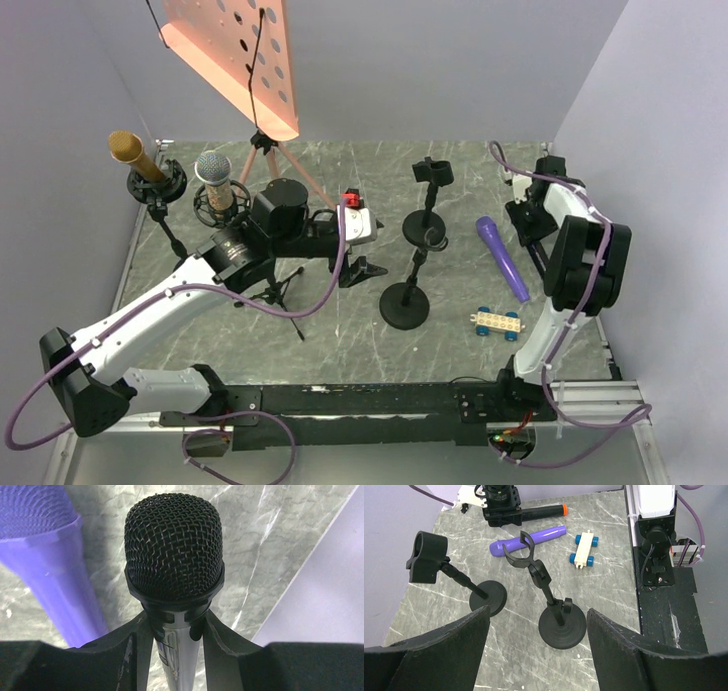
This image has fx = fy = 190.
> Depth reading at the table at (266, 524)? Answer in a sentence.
The camera's distance to the table at (266, 524) comes out to 158 mm.
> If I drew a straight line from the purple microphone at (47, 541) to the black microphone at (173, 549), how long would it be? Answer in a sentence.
The distance of the purple microphone at (47, 541) from the black microphone at (173, 549) is about 68 mm.
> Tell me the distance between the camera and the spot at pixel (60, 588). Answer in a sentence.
The spot at pixel (60, 588) is at a depth of 115 mm.
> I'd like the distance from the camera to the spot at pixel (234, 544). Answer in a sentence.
Along the camera's viewing axis, the spot at pixel (234, 544) is 164 mm out.
